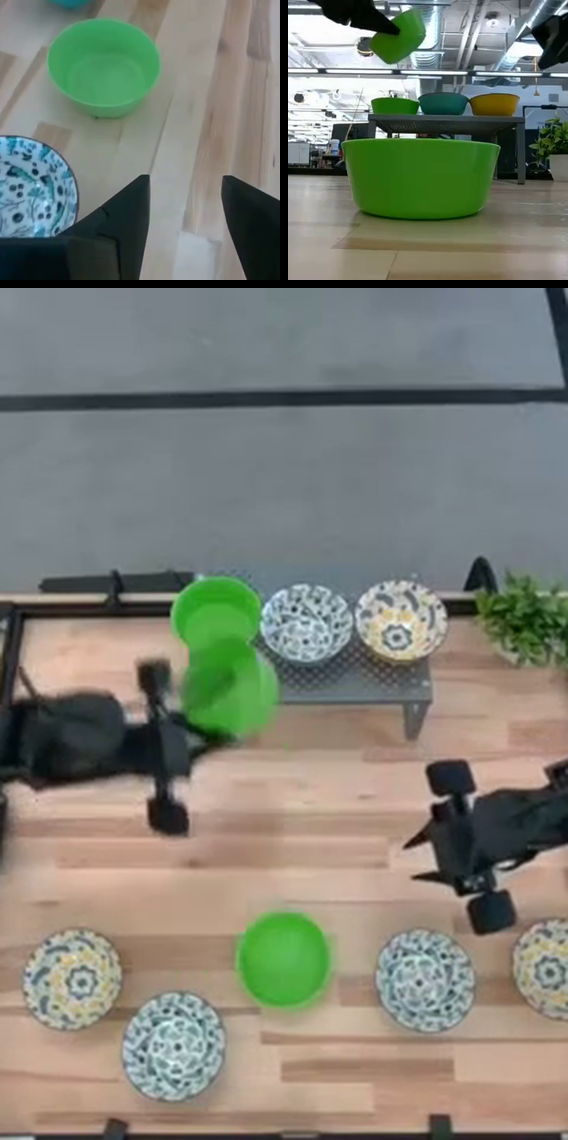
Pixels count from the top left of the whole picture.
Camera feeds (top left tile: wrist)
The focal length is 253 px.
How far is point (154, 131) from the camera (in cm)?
29.2
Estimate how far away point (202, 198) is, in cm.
26.8
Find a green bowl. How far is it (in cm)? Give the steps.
Position in the image: (104, 66)
Edges: (74, 101), (132, 25)
Size in pixels = √((132 − 74)² + (101 − 25)²) = 96 px
Physical size ≈ 11.1 cm
Depth = focal length × physical size ÷ size in pixels = 253 × 11.1 ÷ 96 = 29.3 cm
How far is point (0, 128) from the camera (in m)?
0.27
